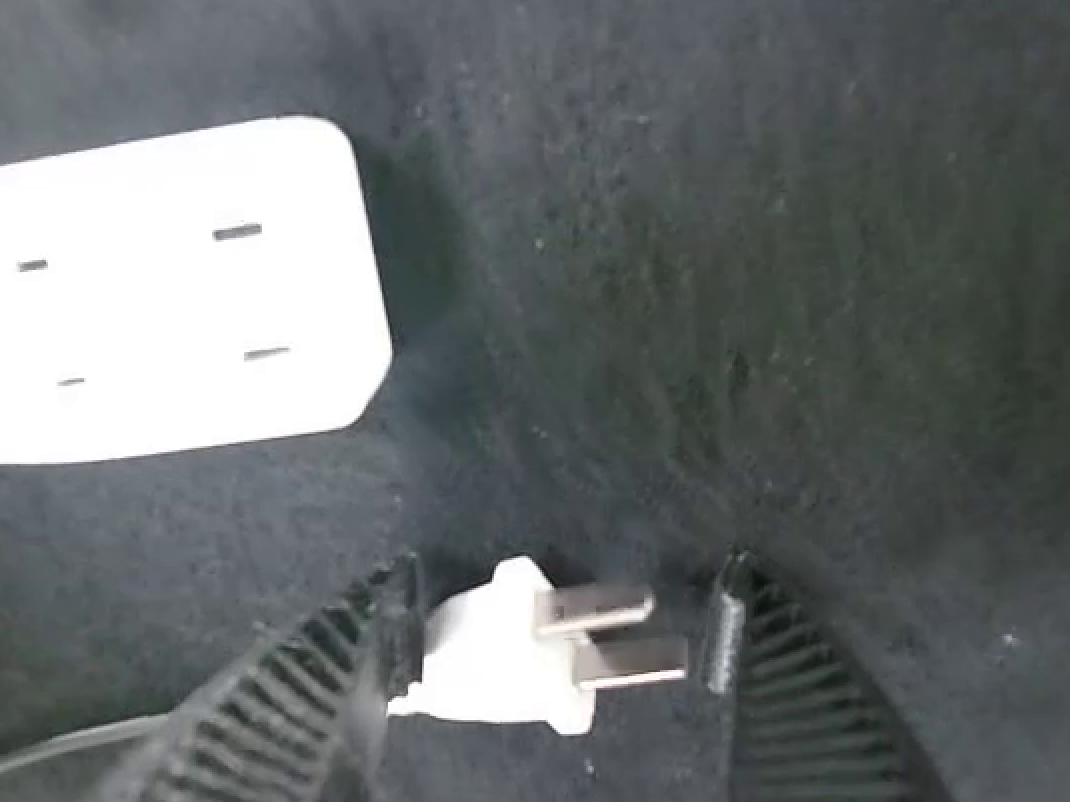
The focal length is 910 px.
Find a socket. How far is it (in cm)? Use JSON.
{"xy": [123, 289], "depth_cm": 9.0}
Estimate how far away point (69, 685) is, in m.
0.138
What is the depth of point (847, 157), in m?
0.096
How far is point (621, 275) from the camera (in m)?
0.103
